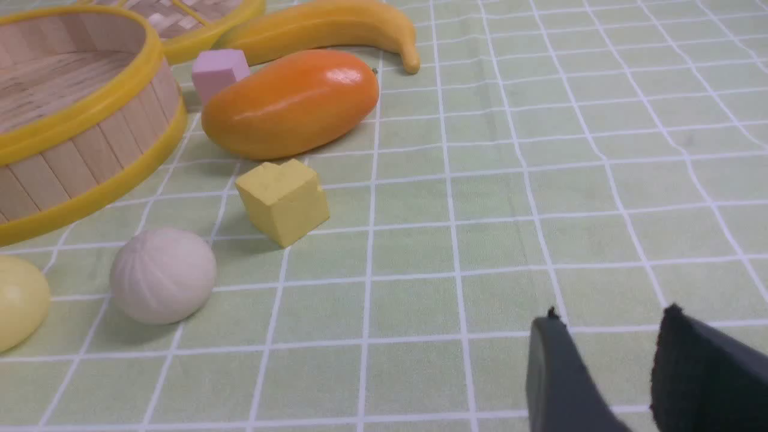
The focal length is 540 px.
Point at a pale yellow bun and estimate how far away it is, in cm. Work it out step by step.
Position in the image: (17, 303)
Opposite edges: (25, 260), (25, 339)
Size in pixels = 339 − 260 = 79 px
Real size ≈ 4.1 cm
Depth = focal length × real size / size in pixels = 540 × 4.1 / 79 = 28.0 cm
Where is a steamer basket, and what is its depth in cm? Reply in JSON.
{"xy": [77, 150], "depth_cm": 33.6}
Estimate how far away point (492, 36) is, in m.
0.485
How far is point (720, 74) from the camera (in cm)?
40.5
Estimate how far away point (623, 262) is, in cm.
28.6
